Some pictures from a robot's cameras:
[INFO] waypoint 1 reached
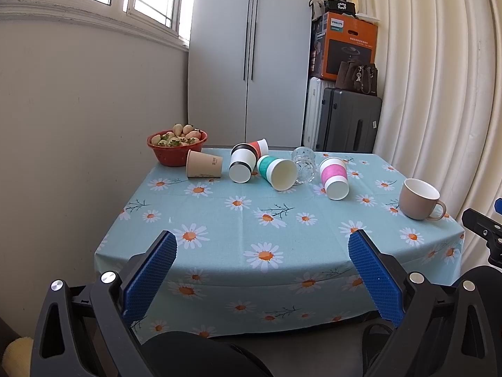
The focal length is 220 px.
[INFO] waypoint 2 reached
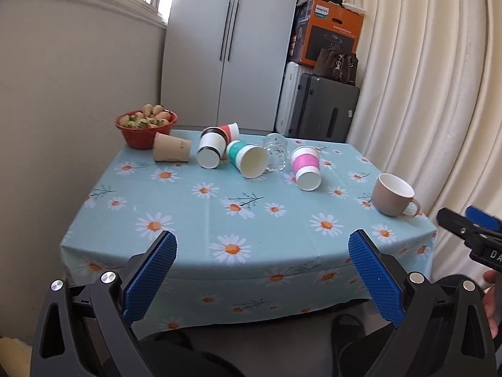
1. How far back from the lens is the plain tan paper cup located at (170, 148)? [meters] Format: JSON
{"answer_m": 0.458}
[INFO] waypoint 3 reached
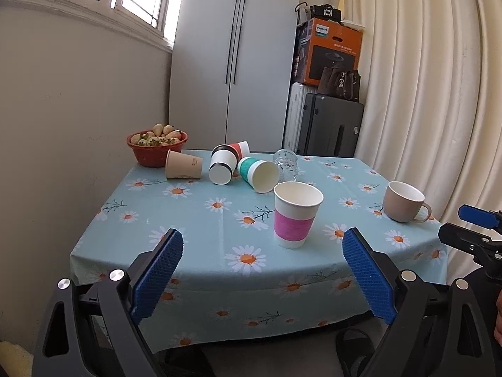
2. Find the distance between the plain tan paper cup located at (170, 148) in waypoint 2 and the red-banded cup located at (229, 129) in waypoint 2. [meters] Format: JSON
{"answer_m": 0.172}
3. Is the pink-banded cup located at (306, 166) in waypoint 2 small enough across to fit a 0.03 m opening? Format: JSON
{"answer": false}
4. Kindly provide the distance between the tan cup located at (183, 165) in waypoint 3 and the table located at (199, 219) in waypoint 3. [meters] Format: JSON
{"answer_m": 0.161}
